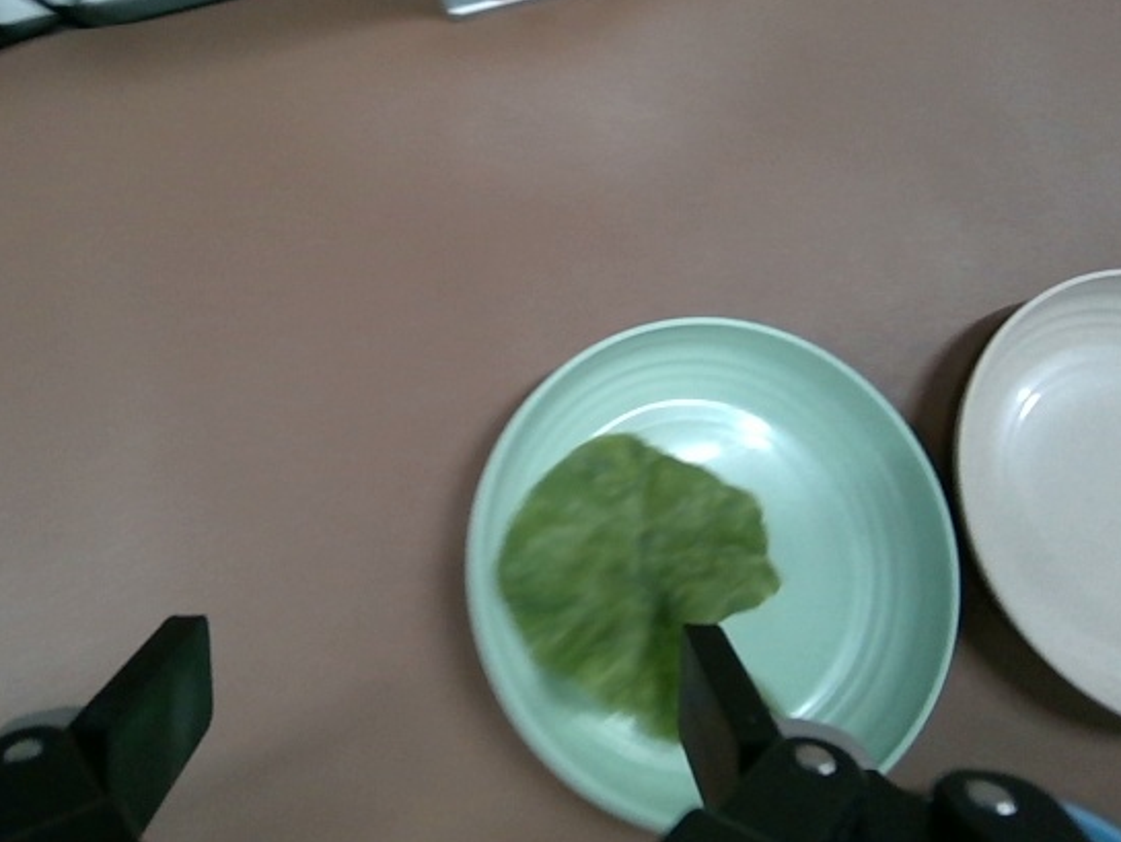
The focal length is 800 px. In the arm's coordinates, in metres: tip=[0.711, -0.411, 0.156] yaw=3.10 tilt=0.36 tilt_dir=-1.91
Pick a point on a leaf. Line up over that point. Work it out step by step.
Leaf: pixel (634, 577)
Spot straight below the gripper: (429, 614)
Offset right in the picture ≈ 0.083 m
Offset up in the picture ≈ 0.013 m
Picture right, in the arm's axes = (cos(yaw), sin(yaw)) = (cos(3.10), sin(3.10)) = (-0.999, 0.042)
Picture up, in the arm's axes = (-sin(yaw), cos(yaw)) = (-0.042, -0.999)
Move = offset right × picture right + offset up × picture up = 0.083 × (-0.999, 0.042) + 0.013 × (-0.042, -0.999) = (-0.083, -0.010) m
Target = tip + move = (0.711, -0.411) + (-0.083, -0.010) = (0.628, -0.421) m
Distance to move = √((-0.083)² + (-0.010)²) = 0.084 m
Lined up already (within 0.02 m)? 0.084 ≥ 0.02, so no
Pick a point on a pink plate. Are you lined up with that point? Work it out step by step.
Pink plate: pixel (1066, 474)
Spot straight below the gripper: (429, 614)
Offset right in the picture ≈ 0.288 m
Offset up in the picture ≈ 0.055 m
Picture right, in the arm's axes = (cos(yaw), sin(yaw)) = (cos(3.10), sin(3.10)) = (-0.999, 0.042)
Picture up, in the arm's axes = (-sin(yaw), cos(yaw)) = (-0.042, -0.999)
Move = offset right × picture right + offset up × picture up = 0.288 × (-0.999, 0.042) + 0.055 × (-0.042, -0.999) = (-0.290, -0.043) m
Target = tip + move = (0.711, -0.411) + (-0.290, -0.043) = (0.421, -0.454) m
Distance to move = √((-0.290)² + (-0.043)²) = 0.293 m
Lined up (within 0.02 m)? 0.293 ≥ 0.02, so no
